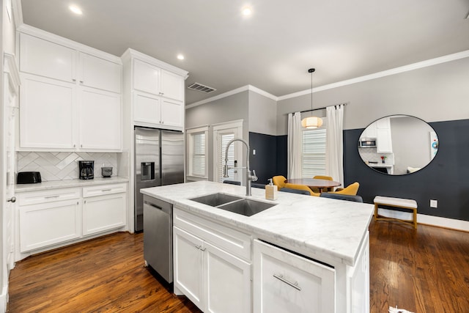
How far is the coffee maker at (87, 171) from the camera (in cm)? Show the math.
Edge pixels: (86, 160), (86, 179)
Real span ~ 31.3 cm
Apparent span = 179 - 160 = 19 px
Focal length ~ 200 px
Depth = focal length * real span / apparent span = 200 * 31.3 / 19 = 329.5 cm
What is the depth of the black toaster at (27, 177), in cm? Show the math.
Edge pixels: (16, 178), (41, 178)
Real span ~ 34.2 cm
Apparent span = 41 - 16 = 25 px
Depth = focal length * real span / apparent span = 200 * 34.2 / 25 = 273.6 cm
